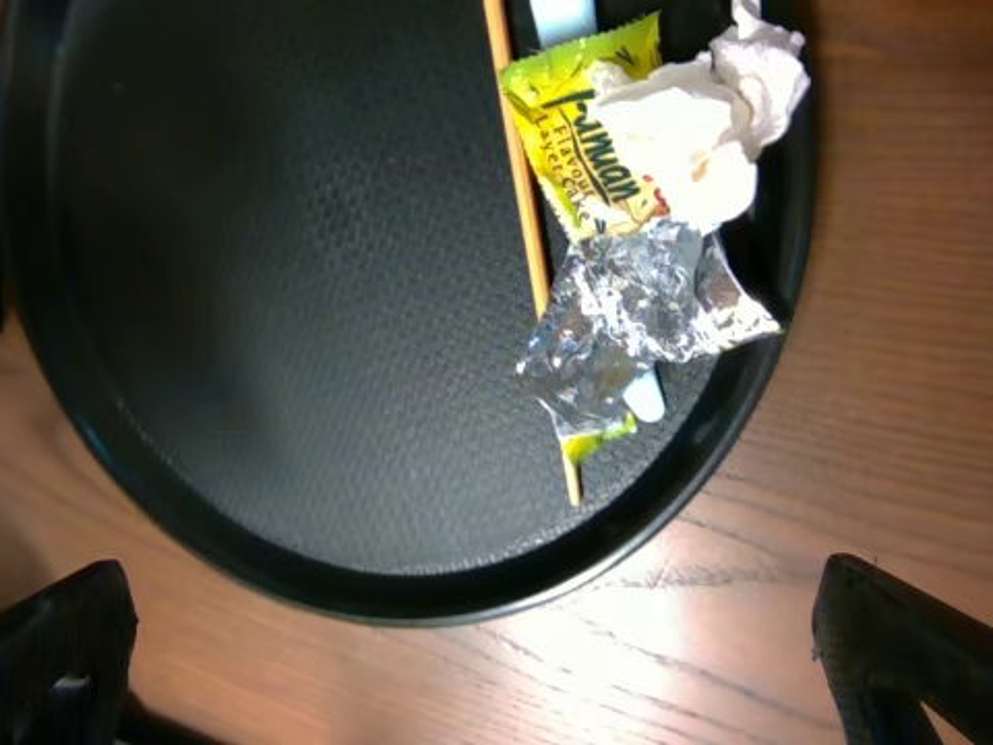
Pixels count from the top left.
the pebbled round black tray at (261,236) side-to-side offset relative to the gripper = 9.7 centimetres left
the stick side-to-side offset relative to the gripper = 1.5 centimetres right
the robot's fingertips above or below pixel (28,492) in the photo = below
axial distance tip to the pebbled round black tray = 22.6 centimetres
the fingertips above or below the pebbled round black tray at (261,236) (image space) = below
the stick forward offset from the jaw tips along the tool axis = 18.9 centimetres
